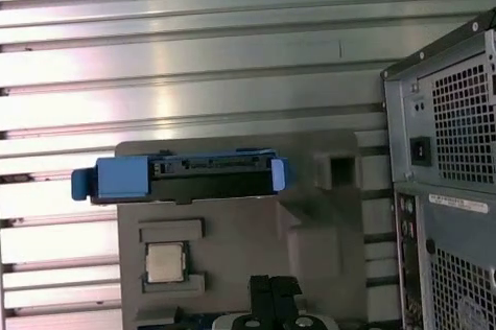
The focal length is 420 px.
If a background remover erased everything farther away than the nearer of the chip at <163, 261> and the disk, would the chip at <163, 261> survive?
no
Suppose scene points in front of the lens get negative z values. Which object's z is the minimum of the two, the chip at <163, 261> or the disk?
the chip
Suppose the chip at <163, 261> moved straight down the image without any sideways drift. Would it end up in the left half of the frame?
yes
